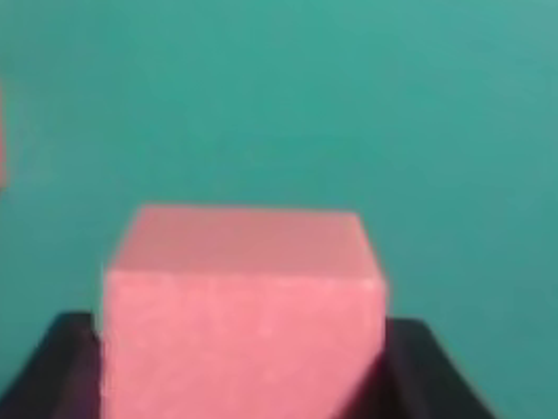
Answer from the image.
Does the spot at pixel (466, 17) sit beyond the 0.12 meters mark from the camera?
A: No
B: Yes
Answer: B: Yes
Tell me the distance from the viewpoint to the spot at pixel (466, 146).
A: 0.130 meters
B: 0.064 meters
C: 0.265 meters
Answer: C: 0.265 meters
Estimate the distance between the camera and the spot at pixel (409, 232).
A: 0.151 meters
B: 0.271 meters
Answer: B: 0.271 meters
